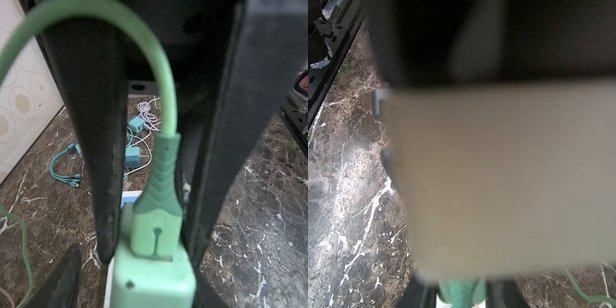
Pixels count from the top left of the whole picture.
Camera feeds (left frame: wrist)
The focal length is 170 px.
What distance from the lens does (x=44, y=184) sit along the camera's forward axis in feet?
1.299

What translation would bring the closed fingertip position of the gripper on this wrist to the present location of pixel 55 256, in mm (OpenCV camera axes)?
(-161, 122, 190)

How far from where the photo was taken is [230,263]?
10.80 inches

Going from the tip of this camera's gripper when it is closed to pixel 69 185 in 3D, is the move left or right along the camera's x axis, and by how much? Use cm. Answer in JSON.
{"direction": "left", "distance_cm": 18.8}

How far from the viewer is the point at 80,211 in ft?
1.120

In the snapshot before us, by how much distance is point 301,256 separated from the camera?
279mm

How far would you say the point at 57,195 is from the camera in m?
0.372

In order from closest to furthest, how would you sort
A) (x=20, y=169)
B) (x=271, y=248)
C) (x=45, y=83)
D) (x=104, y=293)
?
(x=104, y=293), (x=271, y=248), (x=20, y=169), (x=45, y=83)

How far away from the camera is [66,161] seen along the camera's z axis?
0.447 metres

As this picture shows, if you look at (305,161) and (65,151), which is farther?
(65,151)

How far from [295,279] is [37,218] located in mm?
440

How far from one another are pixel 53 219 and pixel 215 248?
0.305 meters

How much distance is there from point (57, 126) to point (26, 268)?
43.1 cm

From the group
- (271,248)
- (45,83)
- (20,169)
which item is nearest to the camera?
(271,248)

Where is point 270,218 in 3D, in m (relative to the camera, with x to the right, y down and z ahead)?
(0.186, 0.098, 0.318)

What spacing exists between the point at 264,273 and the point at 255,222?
0.069 meters

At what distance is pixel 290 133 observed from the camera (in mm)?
450

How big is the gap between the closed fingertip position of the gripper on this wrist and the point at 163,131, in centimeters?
7.3

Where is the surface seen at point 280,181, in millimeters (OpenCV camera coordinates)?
(229, 48, 365)

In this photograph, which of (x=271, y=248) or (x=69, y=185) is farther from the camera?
(x=69, y=185)

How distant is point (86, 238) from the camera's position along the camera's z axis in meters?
0.303

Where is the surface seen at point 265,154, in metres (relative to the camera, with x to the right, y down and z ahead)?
(0.230, 0.001, 0.411)

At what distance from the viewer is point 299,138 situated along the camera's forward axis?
433 mm

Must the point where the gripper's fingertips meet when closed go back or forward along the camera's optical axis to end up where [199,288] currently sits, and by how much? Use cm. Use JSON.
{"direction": "back", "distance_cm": 2.8}

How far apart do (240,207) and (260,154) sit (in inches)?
5.50

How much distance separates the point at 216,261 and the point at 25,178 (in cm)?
46.5

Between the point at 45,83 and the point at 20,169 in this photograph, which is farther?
the point at 45,83
